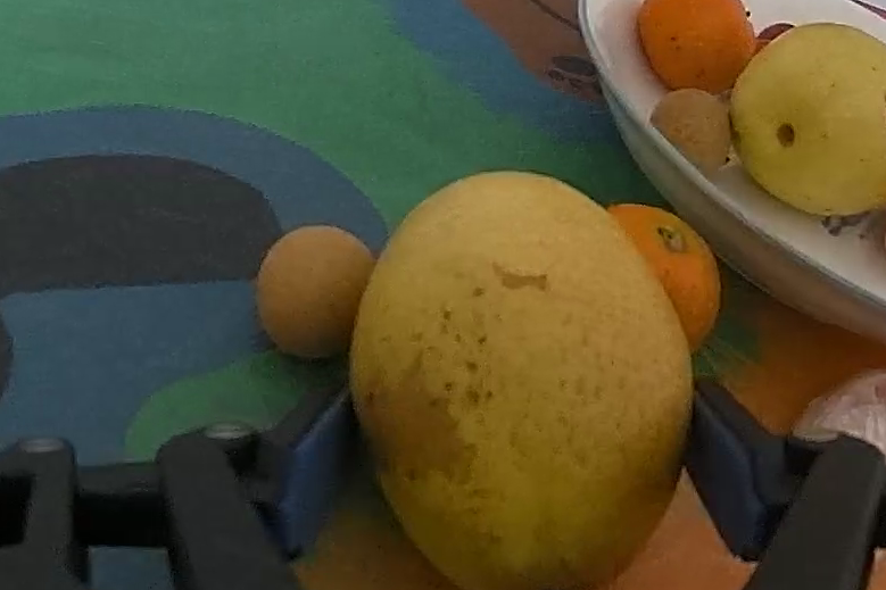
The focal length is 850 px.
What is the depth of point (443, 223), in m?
0.136
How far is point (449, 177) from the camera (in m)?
0.236
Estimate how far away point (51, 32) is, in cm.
22.9
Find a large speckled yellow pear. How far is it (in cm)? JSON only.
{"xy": [519, 347], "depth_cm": 11.9}
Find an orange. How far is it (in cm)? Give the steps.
Position in the image: (677, 239)
Endpoints: (645, 206), (715, 323)
Apparent size = √((715 − 645)² + (323 − 206)²) = 136 px
True size ≈ 3.1 cm
Distance = focal length × true size ÷ apparent size = 850 × 3.1 ÷ 136 = 19.4 cm
